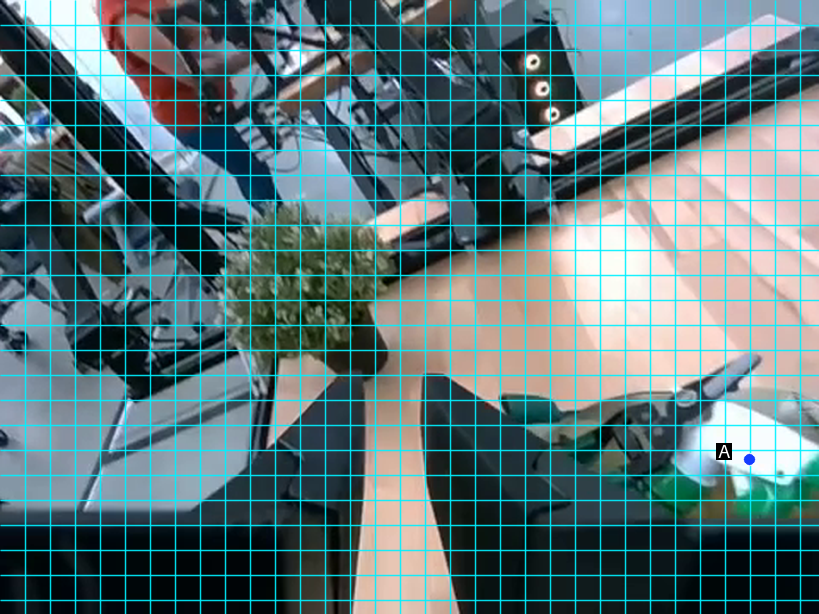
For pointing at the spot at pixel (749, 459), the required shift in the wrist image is down.
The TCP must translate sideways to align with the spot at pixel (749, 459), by seventeen centimetres right.
